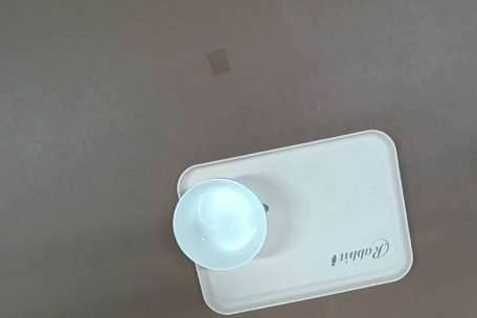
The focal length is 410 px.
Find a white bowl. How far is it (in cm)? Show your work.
Location: (219, 224)
Edges: (173, 223), (266, 223)
Span in the image = 266 - 173 = 93 px
True span ≈ 11.9 cm
Depth = focal length * true span / span in the image = 410 * 11.9 / 93 = 52.5 cm
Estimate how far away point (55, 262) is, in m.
0.576
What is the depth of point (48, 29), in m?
0.529
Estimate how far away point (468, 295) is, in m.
0.597
